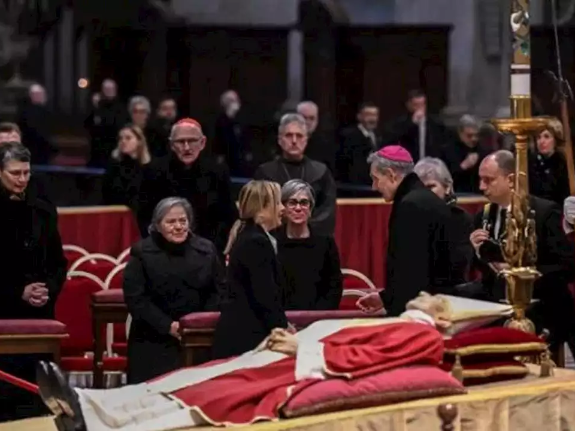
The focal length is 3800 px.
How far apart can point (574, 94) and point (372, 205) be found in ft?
47.7

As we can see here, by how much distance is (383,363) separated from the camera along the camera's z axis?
14390 millimetres

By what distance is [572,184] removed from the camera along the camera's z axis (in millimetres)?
15818

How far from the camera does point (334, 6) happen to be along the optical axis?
45843mm

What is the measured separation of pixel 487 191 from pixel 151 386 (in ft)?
16.3

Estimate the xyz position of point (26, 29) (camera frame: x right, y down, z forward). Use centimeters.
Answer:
(-338, -241, 4926)

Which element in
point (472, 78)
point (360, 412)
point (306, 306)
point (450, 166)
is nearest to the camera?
point (360, 412)

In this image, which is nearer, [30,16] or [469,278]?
[469,278]

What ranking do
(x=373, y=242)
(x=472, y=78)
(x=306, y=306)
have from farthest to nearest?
(x=472, y=78)
(x=373, y=242)
(x=306, y=306)

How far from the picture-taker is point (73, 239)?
27.3m

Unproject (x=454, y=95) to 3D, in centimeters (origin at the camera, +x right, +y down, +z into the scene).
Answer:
(196, -141, 4475)

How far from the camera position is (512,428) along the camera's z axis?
14.7 metres

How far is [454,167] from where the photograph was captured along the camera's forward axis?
3418cm

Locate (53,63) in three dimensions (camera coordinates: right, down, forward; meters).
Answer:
(-3.04, -1.98, 49.44)

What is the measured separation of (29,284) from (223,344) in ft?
6.22

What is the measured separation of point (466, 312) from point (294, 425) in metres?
2.07

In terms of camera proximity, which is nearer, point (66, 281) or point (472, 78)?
point (66, 281)

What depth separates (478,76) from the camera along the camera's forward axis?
44.4 metres

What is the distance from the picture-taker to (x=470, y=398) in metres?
14.4

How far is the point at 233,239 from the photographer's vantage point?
2014 cm

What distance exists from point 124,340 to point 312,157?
46.1 feet

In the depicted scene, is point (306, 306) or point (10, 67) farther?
point (10, 67)

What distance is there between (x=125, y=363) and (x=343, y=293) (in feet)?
4.27
